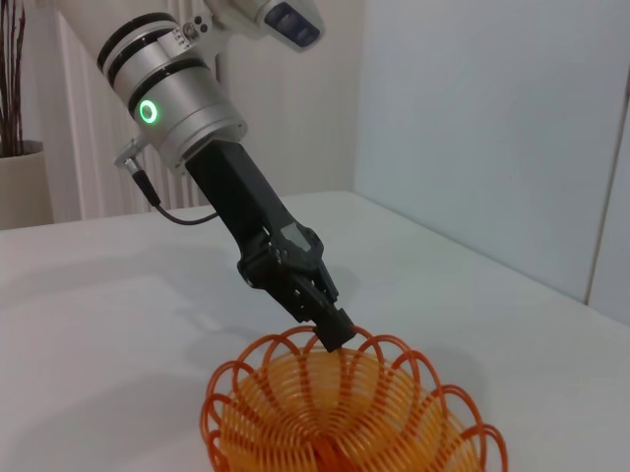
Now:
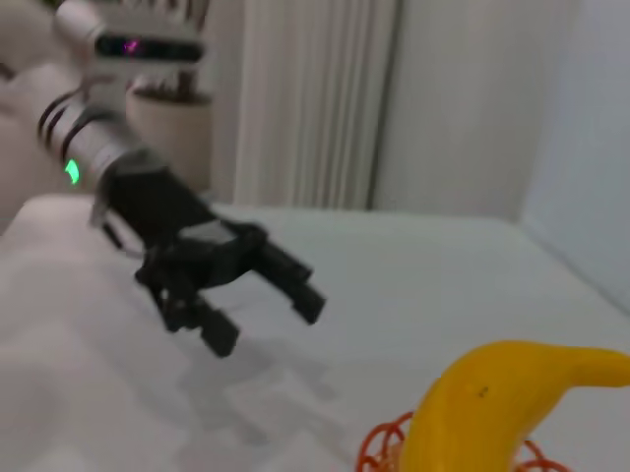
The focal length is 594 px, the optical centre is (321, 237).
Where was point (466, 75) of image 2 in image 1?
[286, 72]
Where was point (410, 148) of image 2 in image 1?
[252, 152]
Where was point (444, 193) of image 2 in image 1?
[290, 186]
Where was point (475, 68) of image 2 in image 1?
[294, 63]
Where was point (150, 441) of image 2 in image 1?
[12, 427]
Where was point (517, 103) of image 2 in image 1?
[335, 87]
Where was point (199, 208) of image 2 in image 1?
moved
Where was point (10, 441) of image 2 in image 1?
out of view
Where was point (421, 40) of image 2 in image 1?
[241, 48]
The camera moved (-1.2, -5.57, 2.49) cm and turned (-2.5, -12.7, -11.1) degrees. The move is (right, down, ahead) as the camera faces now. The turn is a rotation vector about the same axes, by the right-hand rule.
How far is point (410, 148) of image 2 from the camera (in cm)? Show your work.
In image 1: (252, 152)
Lens distortion: small
Corrected for the turn = (252, 152) rotated by (2.5, 12.7, 11.1) degrees = (404, 126)
Disparity in y = 126 − 148 = -22 px
Pixels from centre = 126 − 237 = -111 px
Depth = (focal length × move down − pixels from centre × move ahead) ÷ disparity = (594 × (-5.57) − (-111) × 2.49) ÷ (-22) = (-3308.58 − (-276.39)) ÷ (-22) = -3032.19 ÷ (-22) = 137.8 cm
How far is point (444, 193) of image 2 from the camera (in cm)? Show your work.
In image 1: (290, 186)
Lens distortion: small
Corrected for the turn = (290, 186) rotated by (2.5, 12.7, 11.1) degrees = (435, 167)
Disparity in y = 167 − 193 = -26 px
Pixels from centre = 167 − 237 = -70 px
Depth = (focal length × move down − pixels from centre × move ahead) ÷ disparity = (594 × (-5.57) − (-70) × 2.49) ÷ (-26) = (-3308.58 − (-174.3)) ÷ (-26) = -3134.28 ÷ (-26) = 120.5 cm
